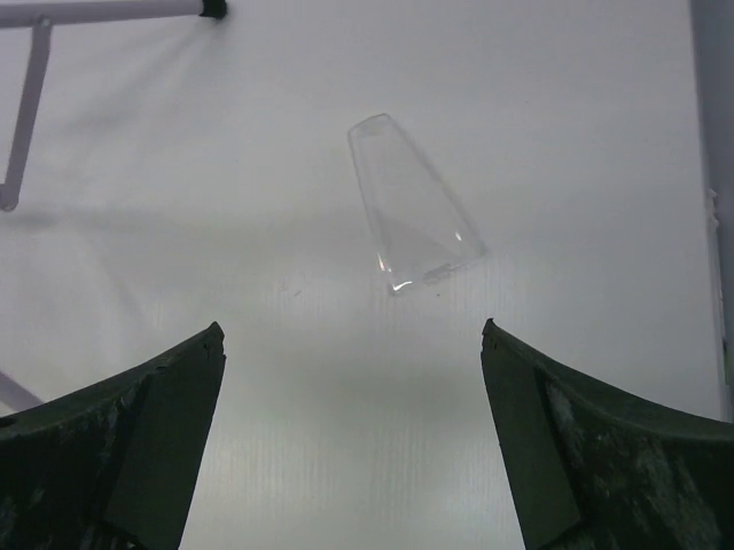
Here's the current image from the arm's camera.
Which is at a greater distance from the camera, the spot at pixel x=602, y=531 or the spot at pixel x=256, y=346? Reply in plain English. Answer: That would be the spot at pixel x=256, y=346.
What distance is the spot at pixel x=496, y=175 from the camera at (inches)? Reply in plain English. Answer: 13.6 inches.
Range to the spot at pixel x=712, y=195 (inches)? Reply in plain English. Answer: Depth: 12.6 inches.
Find the distance between the spot at pixel x=584, y=529 and the camera. (Unit: inches) Reply in plain English. Answer: The depth is 3.1 inches.
So how far away from us is the spot at pixel x=690, y=307 in this picture (inches)? Reply in plain English. Answer: About 12.3 inches.
